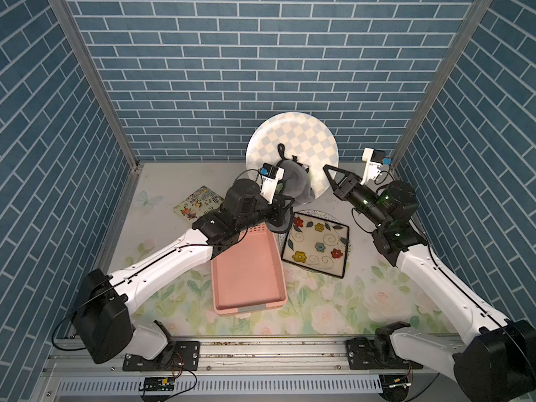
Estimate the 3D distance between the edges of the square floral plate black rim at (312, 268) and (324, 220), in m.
0.190
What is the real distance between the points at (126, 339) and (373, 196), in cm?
57.0
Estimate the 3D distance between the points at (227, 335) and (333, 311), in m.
0.325
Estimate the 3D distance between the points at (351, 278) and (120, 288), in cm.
72.2
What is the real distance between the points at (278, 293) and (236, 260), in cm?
17.6
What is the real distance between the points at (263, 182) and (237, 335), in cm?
47.2
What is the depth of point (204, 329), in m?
0.801
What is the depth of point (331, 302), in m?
0.851
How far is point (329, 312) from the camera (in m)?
0.832
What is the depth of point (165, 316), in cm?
81.9
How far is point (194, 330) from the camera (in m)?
0.796
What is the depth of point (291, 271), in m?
0.912
